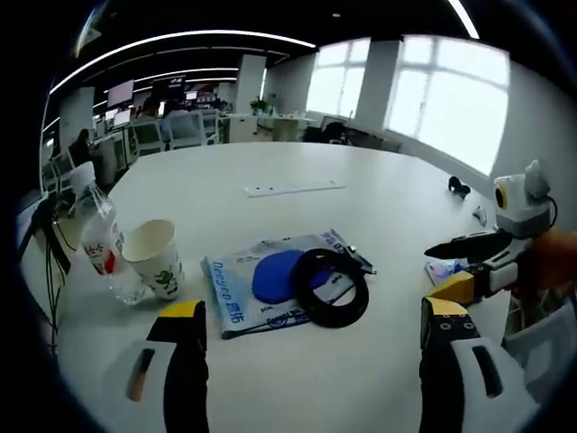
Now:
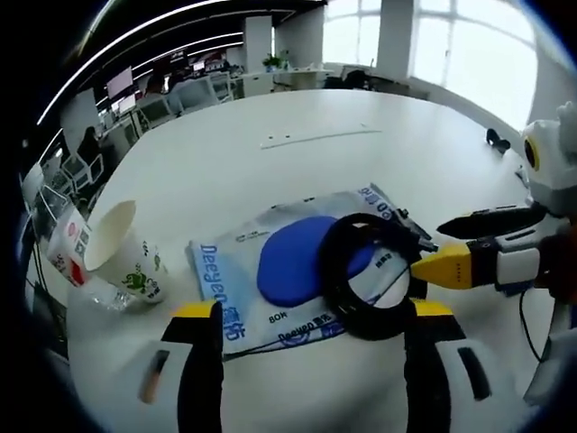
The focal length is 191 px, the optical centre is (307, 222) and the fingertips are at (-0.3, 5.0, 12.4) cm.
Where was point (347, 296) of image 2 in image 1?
[312, 299]
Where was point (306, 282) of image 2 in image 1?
[283, 290]
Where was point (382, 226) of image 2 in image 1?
[336, 258]
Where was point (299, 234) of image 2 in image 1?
[280, 261]
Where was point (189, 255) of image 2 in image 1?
[204, 267]
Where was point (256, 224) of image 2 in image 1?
[250, 251]
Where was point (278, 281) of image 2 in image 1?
[265, 288]
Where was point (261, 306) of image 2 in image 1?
[255, 302]
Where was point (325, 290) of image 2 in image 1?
[297, 295]
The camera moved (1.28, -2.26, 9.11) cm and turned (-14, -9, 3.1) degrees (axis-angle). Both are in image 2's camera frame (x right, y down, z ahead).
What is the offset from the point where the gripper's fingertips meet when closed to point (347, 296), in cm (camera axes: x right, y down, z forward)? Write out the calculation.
Match in image 1: (312, 299)
Lens distortion: small
Corrected for the turn = (312, 299) rotated by (14, 9, -3.1) degrees = (344, 248)
Disparity in y = 248 - 296 = -48 px
Pixels from centre = 248 - 222 = 26 px
Depth = (focal length * move down - pixels from centre * move ahead) / disparity = (191 * (-2.26) - 26 * 9.11) / (-48) = (-431.66 - 236.86) / (-48) = -668.52 / (-48) = 13.9 cm
Right of the camera ≈ 3.1 cm
Down from the camera ≈ 5.8 cm
Offset = (right, down, depth) - fingertips = (3.1, 5.8, 13.9) - (-0.3, 5.0, 12.4) = (3.4, 0.8, 1.5) cm
Between the fingers? maybe
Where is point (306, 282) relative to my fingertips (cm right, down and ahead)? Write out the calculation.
Match in image 1: (283, 290)
Lens distortion: small
Corrected for the turn = (283, 290) rotated by (14, 9, -3.1) degrees = (316, 241)
Disparity in y = 241 - 282 = -41 px
Pixels from centre = 241 - 222 = 19 px
Depth = (focal length * move down - pixels from centre * move ahead) / disparity = (191 * (-2.26) - 19 * 9.11) / (-41) = (-431.66 - 173.09) / (-41) = -604.75 / (-41) = 14.8 cm
Right of the camera ≈ -0.1 cm
Down from the camera ≈ 4.8 cm
Offset = (right, down, depth) - fingertips = (-0.1, 4.8, 14.8) - (-0.3, 5.0, 12.4) = (0.2, -0.2, 2.4) cm
Between the fingers? no
